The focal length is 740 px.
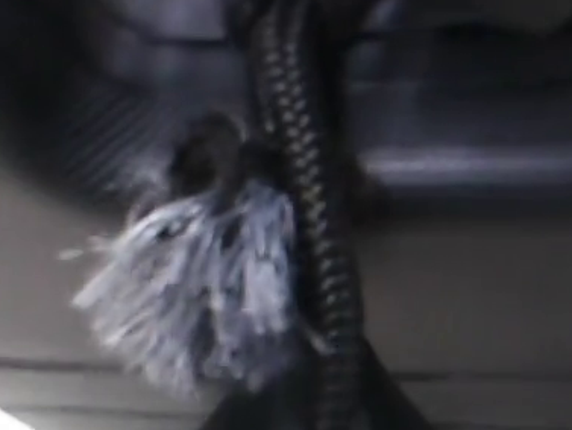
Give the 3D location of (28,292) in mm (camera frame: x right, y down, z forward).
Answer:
(-51, 16, 153)

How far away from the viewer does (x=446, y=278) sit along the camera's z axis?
129 mm

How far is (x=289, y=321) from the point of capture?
3.82 inches

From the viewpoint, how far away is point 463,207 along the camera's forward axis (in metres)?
0.111

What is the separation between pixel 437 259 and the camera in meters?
0.123

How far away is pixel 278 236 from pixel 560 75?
49mm

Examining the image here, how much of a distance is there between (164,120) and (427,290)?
56 mm

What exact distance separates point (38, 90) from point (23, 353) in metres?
0.099

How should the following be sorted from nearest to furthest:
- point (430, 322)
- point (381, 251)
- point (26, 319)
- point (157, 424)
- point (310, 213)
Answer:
point (310, 213) < point (381, 251) < point (430, 322) < point (26, 319) < point (157, 424)

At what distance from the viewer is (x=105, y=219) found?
121mm

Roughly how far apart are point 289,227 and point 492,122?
35 millimetres

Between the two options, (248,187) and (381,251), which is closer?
(248,187)

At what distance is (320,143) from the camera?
98 mm

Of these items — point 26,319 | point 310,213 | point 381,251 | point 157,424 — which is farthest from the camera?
point 157,424

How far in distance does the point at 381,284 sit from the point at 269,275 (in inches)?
1.67

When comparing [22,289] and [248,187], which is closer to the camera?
[248,187]

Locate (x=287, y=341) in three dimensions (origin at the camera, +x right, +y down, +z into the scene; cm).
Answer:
(0.0, 1.7, 9.8)

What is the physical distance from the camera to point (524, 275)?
12.5 centimetres

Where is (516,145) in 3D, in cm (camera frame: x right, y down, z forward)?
(3.3, -1.0, 10.7)

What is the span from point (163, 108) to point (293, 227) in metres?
0.031

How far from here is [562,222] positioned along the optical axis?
110mm

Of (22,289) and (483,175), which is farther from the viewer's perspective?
(22,289)

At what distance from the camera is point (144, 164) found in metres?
0.113
